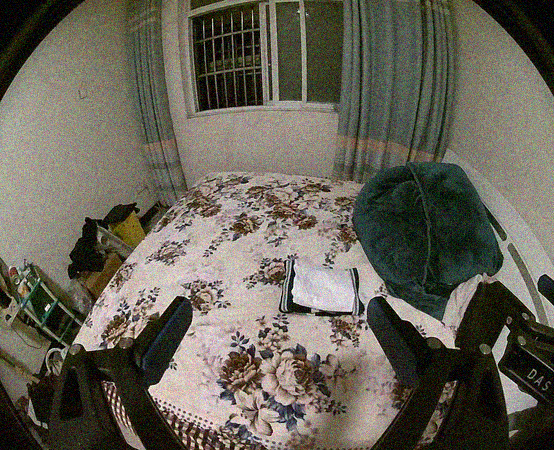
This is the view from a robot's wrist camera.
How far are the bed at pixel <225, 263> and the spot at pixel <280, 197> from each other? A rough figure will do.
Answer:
63cm
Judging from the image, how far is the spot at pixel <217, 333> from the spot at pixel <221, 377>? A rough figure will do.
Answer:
17cm
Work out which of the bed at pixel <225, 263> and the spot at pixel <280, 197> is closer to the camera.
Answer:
the bed at pixel <225, 263>
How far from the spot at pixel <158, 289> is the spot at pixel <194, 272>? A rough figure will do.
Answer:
19cm
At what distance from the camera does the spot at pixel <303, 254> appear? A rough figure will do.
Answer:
98cm
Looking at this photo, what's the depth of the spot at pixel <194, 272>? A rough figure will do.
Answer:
90cm
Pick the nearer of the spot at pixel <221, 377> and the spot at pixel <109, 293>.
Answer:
the spot at pixel <221, 377>
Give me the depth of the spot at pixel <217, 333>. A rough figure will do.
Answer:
68cm
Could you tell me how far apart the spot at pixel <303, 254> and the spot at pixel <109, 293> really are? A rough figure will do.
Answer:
95cm
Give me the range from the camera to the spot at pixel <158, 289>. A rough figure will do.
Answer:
80cm
